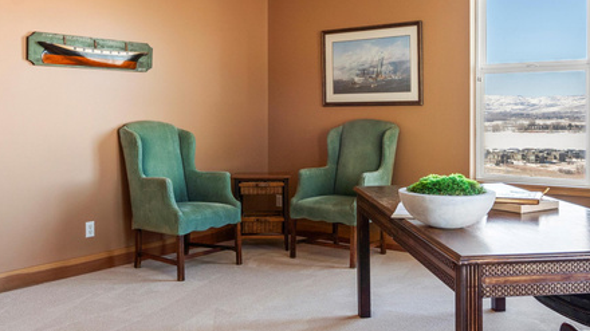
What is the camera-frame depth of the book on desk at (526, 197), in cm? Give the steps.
Opposite edges: (487, 188), (558, 200)
True size parallel to the image plane ~ 30.6 cm
Size in pixels = sqrt((558 - 487)**2 + (200 - 188)**2) = 72 px
Focal length ~ 620 px
Depth = focal length * true size / size in pixels = 620 * 30.6 / 72 = 263.5 cm
